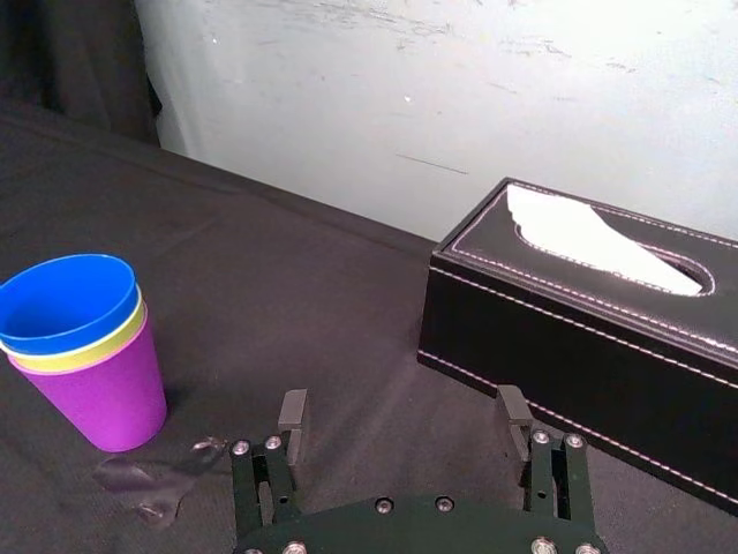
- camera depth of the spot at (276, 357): 32.5 centimetres
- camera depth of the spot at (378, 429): 28.2 centimetres
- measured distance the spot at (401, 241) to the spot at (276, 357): 18.0 centimetres
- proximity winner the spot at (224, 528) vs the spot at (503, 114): The spot at (224, 528)
